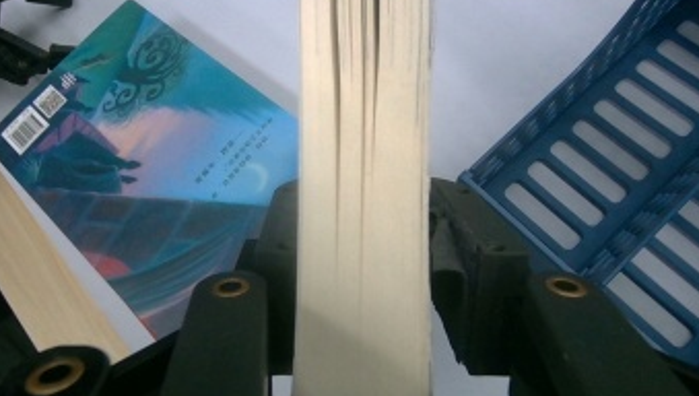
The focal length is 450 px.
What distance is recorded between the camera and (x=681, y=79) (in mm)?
335

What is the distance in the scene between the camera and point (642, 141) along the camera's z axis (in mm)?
326

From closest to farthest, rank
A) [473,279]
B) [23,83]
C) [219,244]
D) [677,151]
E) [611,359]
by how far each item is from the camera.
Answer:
[611,359] → [473,279] → [219,244] → [677,151] → [23,83]

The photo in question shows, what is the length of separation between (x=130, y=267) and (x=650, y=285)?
0.340 meters

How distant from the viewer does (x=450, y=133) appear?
0.346 meters

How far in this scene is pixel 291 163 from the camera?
0.991ft

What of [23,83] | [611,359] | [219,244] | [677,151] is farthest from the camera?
[23,83]

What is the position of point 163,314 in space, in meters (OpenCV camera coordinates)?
(-0.120, 0.075, 0.284)

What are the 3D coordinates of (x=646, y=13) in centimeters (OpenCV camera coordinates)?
(17.6, -11.0, 27.0)

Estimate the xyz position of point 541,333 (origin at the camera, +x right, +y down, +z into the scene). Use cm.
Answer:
(2.7, 1.9, 6.6)

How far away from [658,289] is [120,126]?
0.389 metres

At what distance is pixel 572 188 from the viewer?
0.322m

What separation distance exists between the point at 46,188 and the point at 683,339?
0.445 meters

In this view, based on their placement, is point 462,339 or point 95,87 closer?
point 462,339

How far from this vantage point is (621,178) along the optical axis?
318 millimetres

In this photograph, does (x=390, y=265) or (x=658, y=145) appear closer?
(x=390, y=265)

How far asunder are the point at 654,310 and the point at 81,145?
41.5 centimetres

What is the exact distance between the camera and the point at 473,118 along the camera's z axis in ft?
1.140

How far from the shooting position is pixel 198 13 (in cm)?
41.0

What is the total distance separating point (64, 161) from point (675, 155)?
17.42 inches

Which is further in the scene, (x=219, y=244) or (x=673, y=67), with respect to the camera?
(x=673, y=67)

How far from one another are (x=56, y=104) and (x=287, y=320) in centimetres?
36.1

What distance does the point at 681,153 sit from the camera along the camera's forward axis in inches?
12.55
